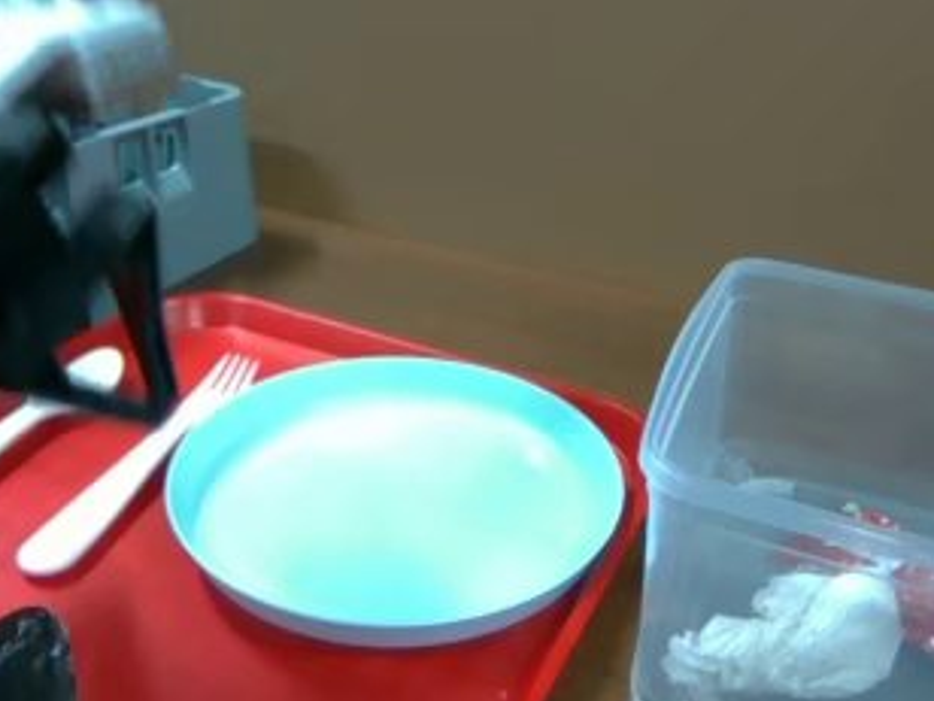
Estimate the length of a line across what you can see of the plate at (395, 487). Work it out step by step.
Physical size ≈ 17.8 cm
Opposite edges: (168, 502), (623, 502)
Size in the image = 623 - 168 = 455 px
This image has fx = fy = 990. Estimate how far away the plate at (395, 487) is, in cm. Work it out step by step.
Distance from the camera = focal length * physical size / size in the image = 990 * 17.8 / 455 = 38.7 cm
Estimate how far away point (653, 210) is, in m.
0.615
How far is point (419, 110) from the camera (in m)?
0.647
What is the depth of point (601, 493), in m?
0.409
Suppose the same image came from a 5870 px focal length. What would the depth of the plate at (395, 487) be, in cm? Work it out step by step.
Distance from the camera = focal length * physical size / size in the image = 5870 * 17.8 / 455 = 229.6 cm
